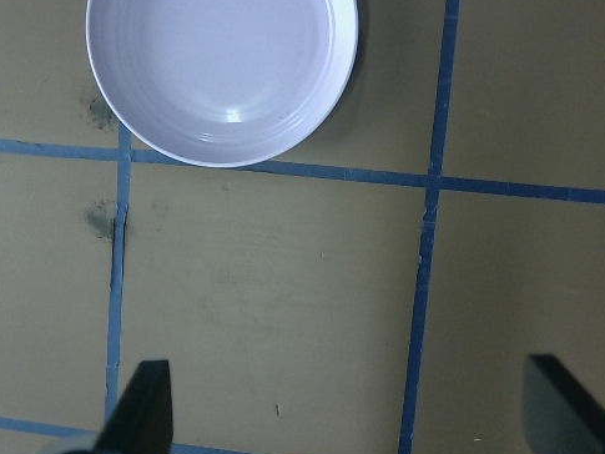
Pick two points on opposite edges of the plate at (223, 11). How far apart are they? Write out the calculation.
True size ≈ 19.6 cm
Edge pixels: (86, 26), (357, 26)
Size in the image = 357 − 86 = 271 px
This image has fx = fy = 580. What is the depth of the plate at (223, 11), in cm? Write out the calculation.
Depth = focal length × true size ÷ size in the image = 580 × 19.6 ÷ 271 = 41.9 cm
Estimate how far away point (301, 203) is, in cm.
44.1
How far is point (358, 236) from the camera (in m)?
0.438
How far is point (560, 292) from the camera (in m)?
0.427
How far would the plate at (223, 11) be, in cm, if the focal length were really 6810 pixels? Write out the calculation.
Depth = focal length × true size ÷ size in the image = 6810 × 19.6 ÷ 271 = 492.5 cm
